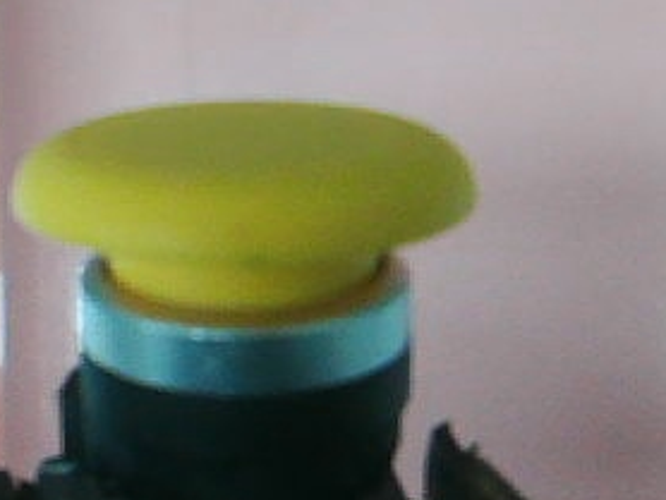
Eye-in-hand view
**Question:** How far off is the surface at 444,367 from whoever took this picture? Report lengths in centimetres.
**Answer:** about 33.4 centimetres

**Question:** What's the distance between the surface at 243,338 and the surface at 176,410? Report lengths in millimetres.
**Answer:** about 8 millimetres

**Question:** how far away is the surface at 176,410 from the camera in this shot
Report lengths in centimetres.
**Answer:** about 9.0 centimetres

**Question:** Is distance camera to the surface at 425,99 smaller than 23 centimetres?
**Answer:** nope

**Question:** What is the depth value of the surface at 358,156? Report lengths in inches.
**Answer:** about 3.7 inches

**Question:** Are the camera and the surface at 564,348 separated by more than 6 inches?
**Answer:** yep

